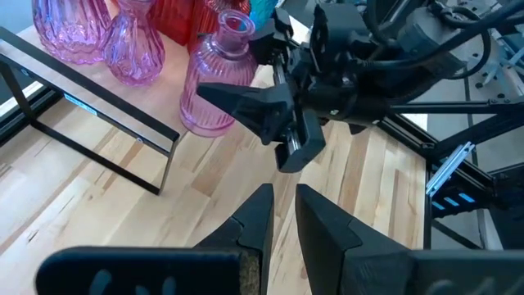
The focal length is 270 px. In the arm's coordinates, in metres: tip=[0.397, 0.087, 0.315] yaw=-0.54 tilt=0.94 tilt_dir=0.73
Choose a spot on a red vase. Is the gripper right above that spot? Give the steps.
Red vase: pixel (205, 24)
Going straight down, the gripper lands at: (185, 272)
Error right in the image ≈ -0.041 m, after correcting for the viewing angle (in raw pixels, the point is right of the landing spot)
Error up in the image ≈ 0.244 m
Image right, in the arm's axes = (cos(yaw), sin(yaw)) = (cos(-0.54), sin(-0.54)) = (0.858, -0.514)
Image up, in the arm's axes = (-sin(yaw), cos(yaw)) = (0.514, 0.858)
Move = error right × image right + error up × image up = -0.041 × (0.858, -0.514) + 0.244 × (0.514, 0.858) = (0.090, 0.230) m
Goal = tip + move = (0.397, 0.087) + (0.090, 0.230) = (0.487, 0.317) m
Length of the move = √(0.090² + 0.230²) = 0.247 m
Lined up (within 0.02 m)? 0.247 ≥ 0.02, so no
